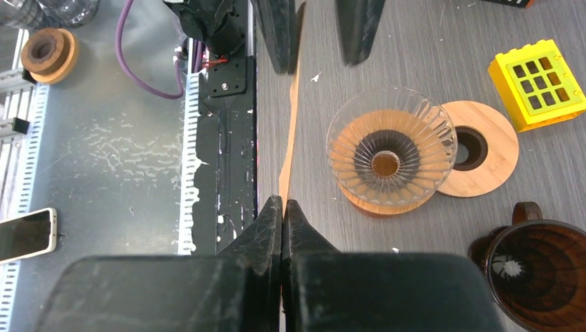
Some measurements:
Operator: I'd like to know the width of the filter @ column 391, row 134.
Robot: about 0.10 m
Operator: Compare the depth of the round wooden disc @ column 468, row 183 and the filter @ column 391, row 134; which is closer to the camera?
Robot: the filter
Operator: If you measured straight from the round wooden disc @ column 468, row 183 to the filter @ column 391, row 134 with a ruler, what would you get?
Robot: about 0.15 m
